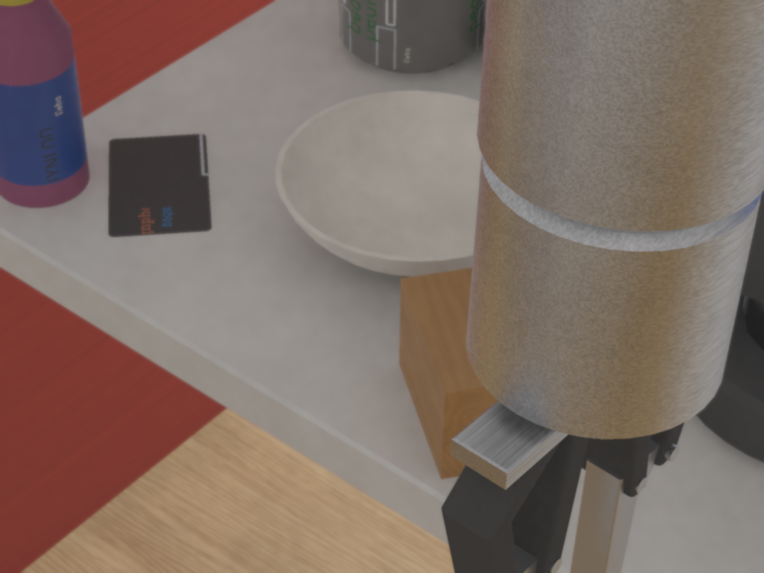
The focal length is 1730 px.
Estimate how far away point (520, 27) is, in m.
0.326
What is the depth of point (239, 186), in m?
0.936
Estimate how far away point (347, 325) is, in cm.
85.3
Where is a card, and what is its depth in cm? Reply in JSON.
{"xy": [158, 186], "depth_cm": 93.5}
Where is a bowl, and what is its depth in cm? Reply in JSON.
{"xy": [388, 180], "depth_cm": 93.5}
